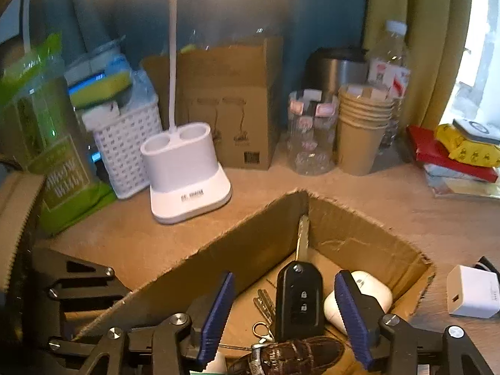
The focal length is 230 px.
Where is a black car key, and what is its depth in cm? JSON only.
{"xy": [299, 301], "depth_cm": 15.6}
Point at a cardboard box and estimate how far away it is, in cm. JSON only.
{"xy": [228, 88], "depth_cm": 23.7}
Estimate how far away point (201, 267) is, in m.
0.147
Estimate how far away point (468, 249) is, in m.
0.216
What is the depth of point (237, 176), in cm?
30.9
